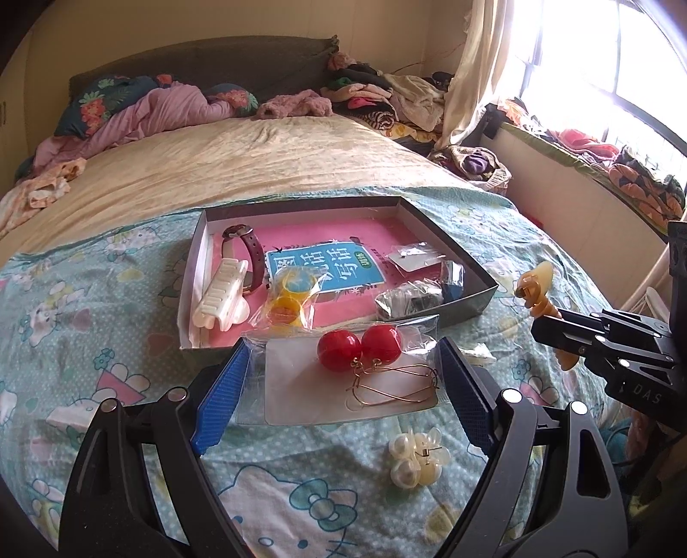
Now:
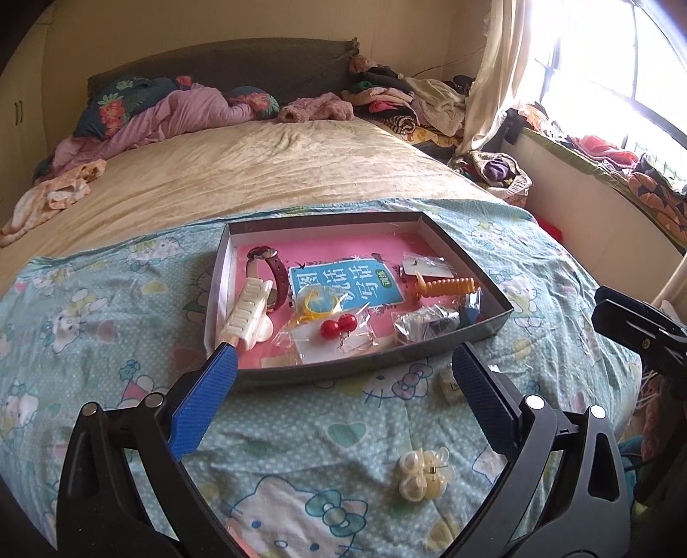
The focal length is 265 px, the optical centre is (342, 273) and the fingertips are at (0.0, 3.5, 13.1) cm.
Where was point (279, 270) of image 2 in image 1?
[255, 247]
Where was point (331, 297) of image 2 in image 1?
[309, 277]
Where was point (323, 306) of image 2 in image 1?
[300, 286]
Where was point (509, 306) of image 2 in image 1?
[494, 283]
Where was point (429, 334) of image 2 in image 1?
[411, 309]
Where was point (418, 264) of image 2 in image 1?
[397, 246]
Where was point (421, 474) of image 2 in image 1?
[414, 458]
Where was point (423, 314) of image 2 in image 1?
[404, 290]
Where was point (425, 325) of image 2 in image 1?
[407, 300]
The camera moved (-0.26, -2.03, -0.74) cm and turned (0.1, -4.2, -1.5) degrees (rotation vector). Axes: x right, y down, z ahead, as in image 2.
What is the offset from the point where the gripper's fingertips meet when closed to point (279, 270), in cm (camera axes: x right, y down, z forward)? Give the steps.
Match in image 1: (255, 247)
Lens distortion: small
Without the rotation = (255, 247) rotated by (-0.1, 4.2, 1.5) degrees = (277, 246)
Parallax in y = 246 − 270 = -24 px
Pixels from centre = 246 − 273 = -27 px
Depth = (focal length × move down − pixels from centre × move ahead) ÷ parallax = (265 × (-2.03) − (-27) × (-0.74)) ÷ (-24) = (-537.95 − 19.98) ÷ (-24) = -557.93 ÷ (-24) = 23.2 cm
Right of the camera ≈ -5.7 cm
Down from the camera ≈ -0.3 cm
Offset = (right, down, depth) − fingertips = (-5.7, -0.3, 23.2) − (0.0, 3.5, 13.1) = (-5.7, -3.8, 10.1) cm
Is that point where the fingertips would close? no
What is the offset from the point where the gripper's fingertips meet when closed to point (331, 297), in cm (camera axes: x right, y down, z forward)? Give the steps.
Match in image 1: (309, 277)
Lens distortion: small
Without the rotation = (309, 277) rotated by (-0.1, 4.2, 1.5) degrees = (328, 277)
Parallax in y = 277 − 297 = -20 px
Pixels from centre = 277 − 273 = 4 px
Depth = (focal length × move down − pixels from centre × move ahead) ÷ parallax = (265 × (-2.03) − 4 × (-0.74)) ÷ (-20) = (-537.95 − (-2.96)) ÷ (-20) = -534.99 ÷ (-20) = 26.7 cm
Right of the camera = (x − centre x) × depth ÷ focal length = (331 − 342) × 26.7 ÷ 265 = -1.1 cm
Down from the camera = (y − centre y) × depth ÷ focal length = (297 − 273) × 26.7 ÷ 265 = 2.4 cm
Offset = (right, down, depth) − fingertips = (-1.1, 2.4, 26.7) − (0.0, 3.5, 13.1) = (-1.1, -1.1, 13.6) cm
Is that point where the fingertips would close? no
